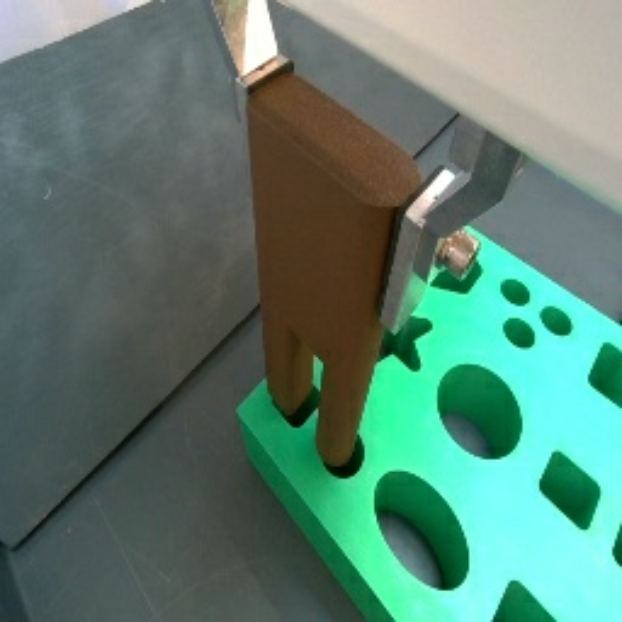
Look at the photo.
### how far away is the spot at 266,470 from the camera in this shot
Round it.
10 in

### how far away is the spot at 66,273 from the camera in this shot
Round it.
10 in

### how far away is the spot at 292,440 from the camera in this shot
Round it.
9 in

